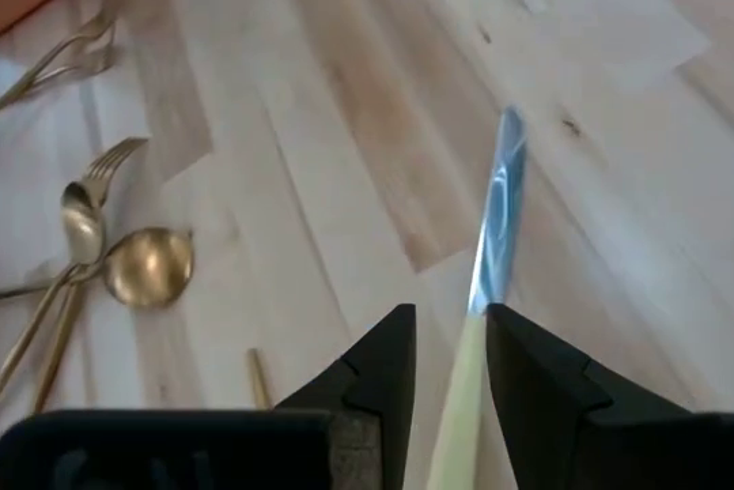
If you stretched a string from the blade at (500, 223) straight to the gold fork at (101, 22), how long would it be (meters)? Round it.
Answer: 0.40 m
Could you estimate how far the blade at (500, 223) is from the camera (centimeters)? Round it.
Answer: 21 cm
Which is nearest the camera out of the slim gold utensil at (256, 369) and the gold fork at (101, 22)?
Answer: the slim gold utensil
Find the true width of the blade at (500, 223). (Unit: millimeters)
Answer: 17 mm
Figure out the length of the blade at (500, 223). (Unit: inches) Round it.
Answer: 4 in
